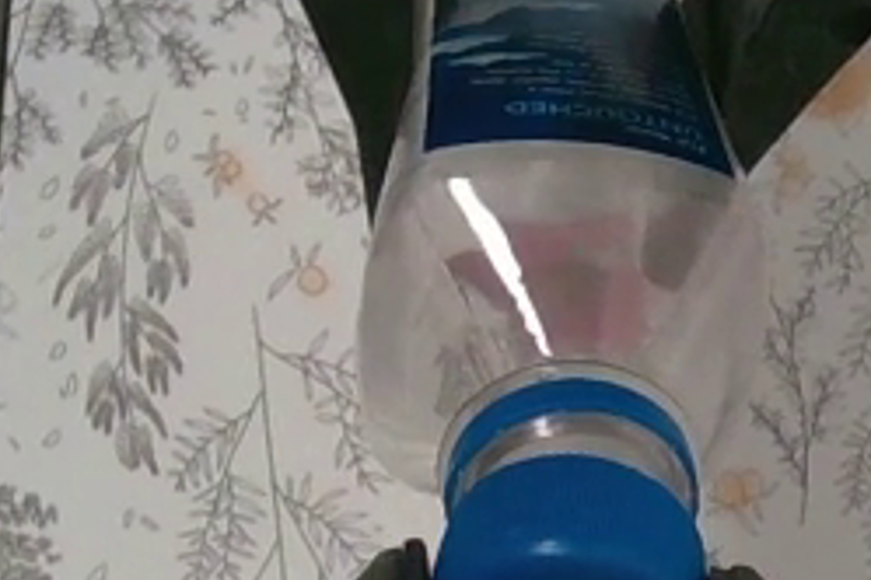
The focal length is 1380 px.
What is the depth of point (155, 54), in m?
0.408
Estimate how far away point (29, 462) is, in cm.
37.2
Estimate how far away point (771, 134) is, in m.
0.214
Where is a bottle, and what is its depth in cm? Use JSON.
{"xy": [564, 263], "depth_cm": 16.9}
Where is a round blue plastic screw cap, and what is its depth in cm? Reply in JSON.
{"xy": [571, 560], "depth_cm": 13.2}
